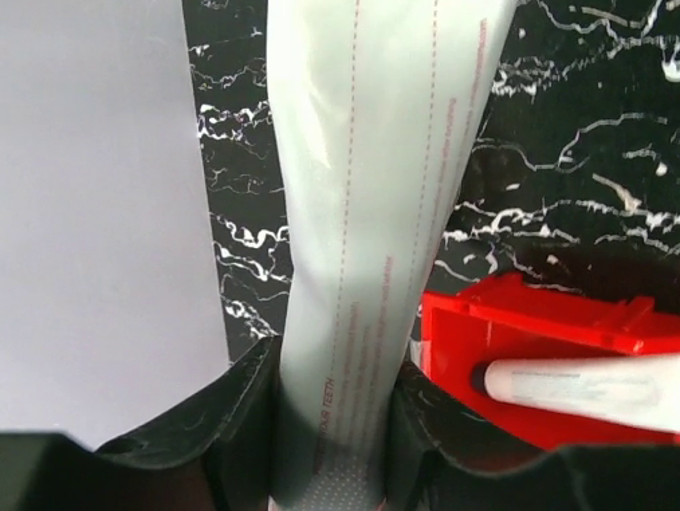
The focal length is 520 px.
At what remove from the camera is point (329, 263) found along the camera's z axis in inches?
3.67

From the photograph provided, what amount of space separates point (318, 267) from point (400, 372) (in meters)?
0.03

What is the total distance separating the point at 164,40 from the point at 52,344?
36.0 centimetres

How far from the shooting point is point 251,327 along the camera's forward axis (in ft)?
2.22

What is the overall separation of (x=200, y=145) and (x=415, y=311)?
1.975ft

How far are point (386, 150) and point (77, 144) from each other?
54.8cm

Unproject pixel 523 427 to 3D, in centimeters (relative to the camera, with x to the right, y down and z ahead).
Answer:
(13.8, 12.9, 38.7)

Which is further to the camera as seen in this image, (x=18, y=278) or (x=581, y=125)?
(x=18, y=278)

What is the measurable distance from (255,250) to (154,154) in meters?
0.16

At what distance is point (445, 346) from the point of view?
1.260 ft

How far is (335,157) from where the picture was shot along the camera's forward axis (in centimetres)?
8.8

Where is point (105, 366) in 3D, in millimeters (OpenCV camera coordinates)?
(-275, 130, 601)

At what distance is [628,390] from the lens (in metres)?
0.31

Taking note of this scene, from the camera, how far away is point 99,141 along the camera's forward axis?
0.56 m

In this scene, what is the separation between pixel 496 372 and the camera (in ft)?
1.28

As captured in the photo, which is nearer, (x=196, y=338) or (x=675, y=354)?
(x=675, y=354)

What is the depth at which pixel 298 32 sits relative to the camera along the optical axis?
8.3 centimetres

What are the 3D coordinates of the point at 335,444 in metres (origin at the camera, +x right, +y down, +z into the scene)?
(-0.001, 0.038, 0.104)

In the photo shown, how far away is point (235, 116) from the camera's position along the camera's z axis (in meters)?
0.59

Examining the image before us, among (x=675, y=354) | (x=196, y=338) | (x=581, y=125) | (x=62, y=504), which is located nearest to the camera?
(x=62, y=504)

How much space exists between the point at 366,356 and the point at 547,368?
0.30m

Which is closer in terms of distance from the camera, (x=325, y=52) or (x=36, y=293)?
(x=325, y=52)

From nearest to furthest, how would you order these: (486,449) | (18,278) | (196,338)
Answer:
(486,449), (18,278), (196,338)
